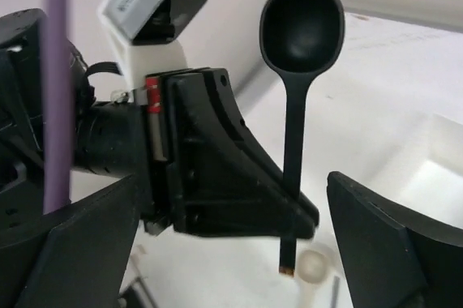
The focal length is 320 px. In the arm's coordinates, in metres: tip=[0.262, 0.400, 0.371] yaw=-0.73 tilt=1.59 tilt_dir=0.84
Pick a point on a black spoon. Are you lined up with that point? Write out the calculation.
Black spoon: pixel (302, 19)
Where the gripper would land, going straight down: (277, 230)
Error right in the picture ≈ 0.049 m
Error up in the picture ≈ 0.074 m
Picture right, in the arm's axes = (cos(yaw), sin(yaw)) = (cos(-0.73), sin(-0.73)) = (0.745, -0.667)
Picture up, in the arm's axes = (-sin(yaw), cos(yaw)) = (0.667, 0.745)
Move = error right × picture right + error up × picture up = 0.049 × (0.745, -0.667) + 0.074 × (0.667, 0.745) = (0.086, 0.022) m
New position = tip + move = (0.262, 0.400) + (0.086, 0.022) = (0.348, 0.422) m
Length of the move = √(0.086² + 0.022²) = 0.089 m
Lined up (within 0.02 m)? 0.089 ≥ 0.02, so no
